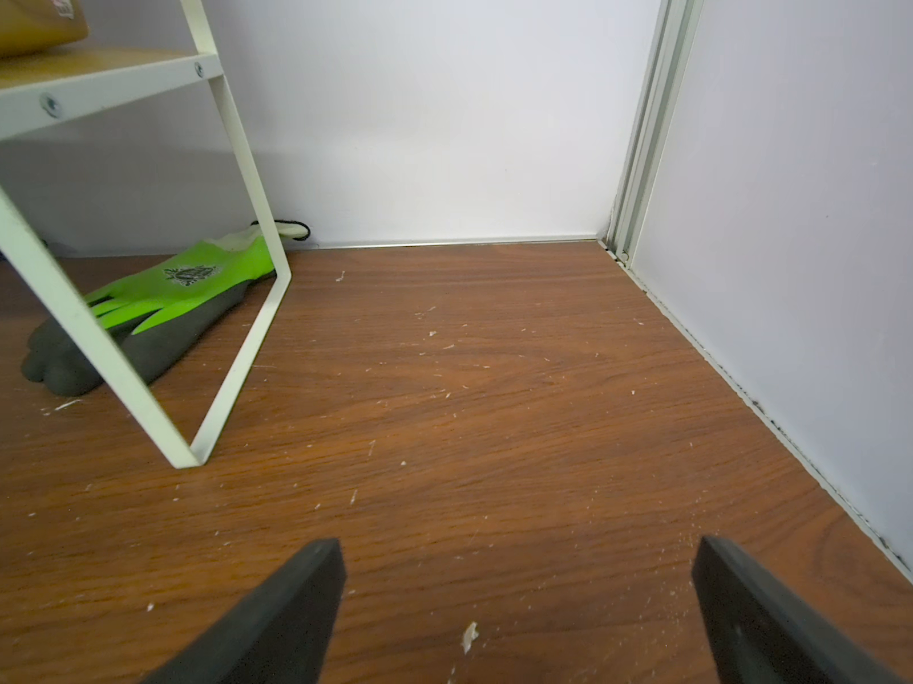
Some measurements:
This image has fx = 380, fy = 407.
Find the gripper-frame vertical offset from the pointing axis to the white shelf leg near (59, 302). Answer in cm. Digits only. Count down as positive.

-3.3

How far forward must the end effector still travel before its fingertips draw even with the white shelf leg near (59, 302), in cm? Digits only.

8.0

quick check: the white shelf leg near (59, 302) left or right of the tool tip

left

